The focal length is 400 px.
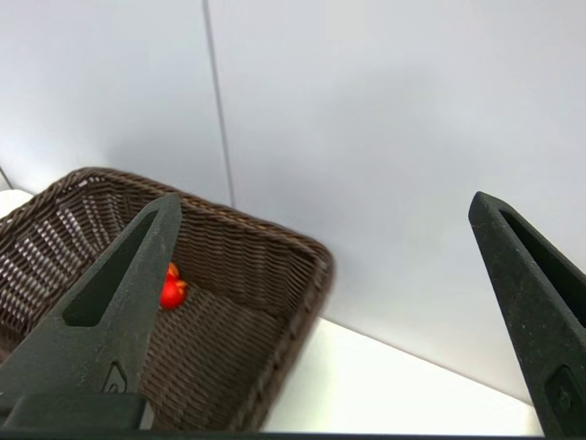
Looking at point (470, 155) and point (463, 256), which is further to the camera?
point (463, 256)

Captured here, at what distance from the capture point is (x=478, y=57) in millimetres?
197

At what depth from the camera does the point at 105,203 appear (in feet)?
1.382

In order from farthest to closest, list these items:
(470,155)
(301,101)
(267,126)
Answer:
(267,126)
(301,101)
(470,155)

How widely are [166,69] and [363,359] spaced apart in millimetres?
305

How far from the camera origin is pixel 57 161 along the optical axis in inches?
18.56

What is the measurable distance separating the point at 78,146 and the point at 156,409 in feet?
0.937

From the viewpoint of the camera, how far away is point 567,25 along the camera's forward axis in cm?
17.4

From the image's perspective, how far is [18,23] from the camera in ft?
1.127

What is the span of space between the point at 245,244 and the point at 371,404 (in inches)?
7.06

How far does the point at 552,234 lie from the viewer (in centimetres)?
23.6

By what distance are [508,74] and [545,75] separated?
16 millimetres

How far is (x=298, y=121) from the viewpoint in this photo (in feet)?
0.885

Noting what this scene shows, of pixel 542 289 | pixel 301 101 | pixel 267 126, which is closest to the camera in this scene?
pixel 542 289

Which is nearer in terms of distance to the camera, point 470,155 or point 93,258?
point 470,155

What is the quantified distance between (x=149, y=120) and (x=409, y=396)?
334mm

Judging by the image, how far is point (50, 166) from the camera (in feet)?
1.598

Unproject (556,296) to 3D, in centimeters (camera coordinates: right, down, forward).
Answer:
(5.4, 1.6, 8.0)

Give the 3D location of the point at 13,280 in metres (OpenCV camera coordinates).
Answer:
(-0.259, 0.056, 0.360)

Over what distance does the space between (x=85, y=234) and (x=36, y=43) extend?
0.611ft

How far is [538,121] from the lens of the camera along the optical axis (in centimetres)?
20.2

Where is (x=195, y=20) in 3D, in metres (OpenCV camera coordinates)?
(-0.064, -0.130, 0.258)

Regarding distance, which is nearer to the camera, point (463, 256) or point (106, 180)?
point (463, 256)
